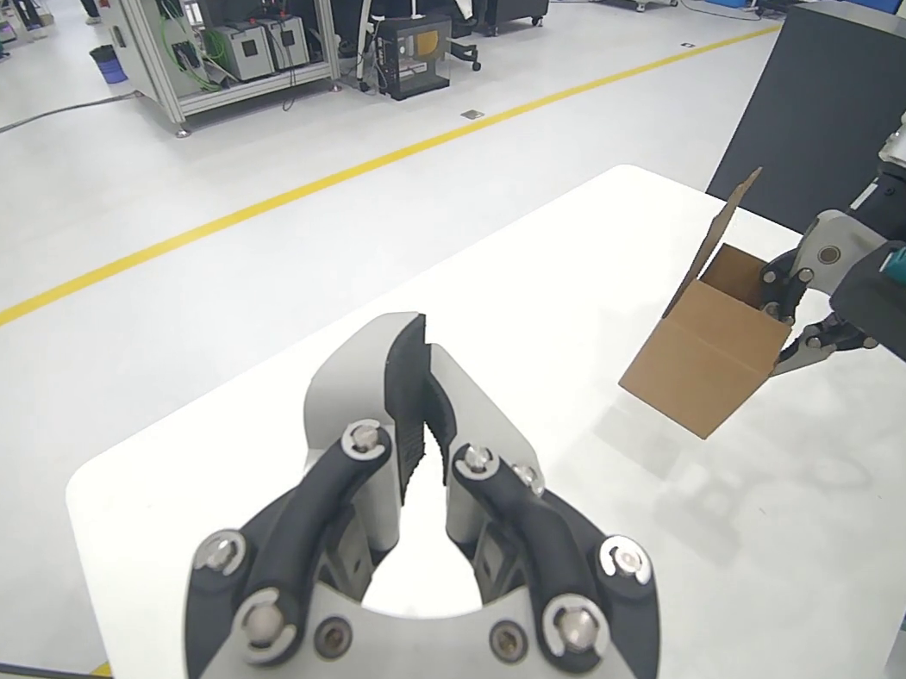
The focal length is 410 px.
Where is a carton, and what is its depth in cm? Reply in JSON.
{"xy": [700, 358], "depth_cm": 30.0}
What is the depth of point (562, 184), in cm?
203.3
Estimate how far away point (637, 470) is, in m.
0.390
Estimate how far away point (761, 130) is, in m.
1.013
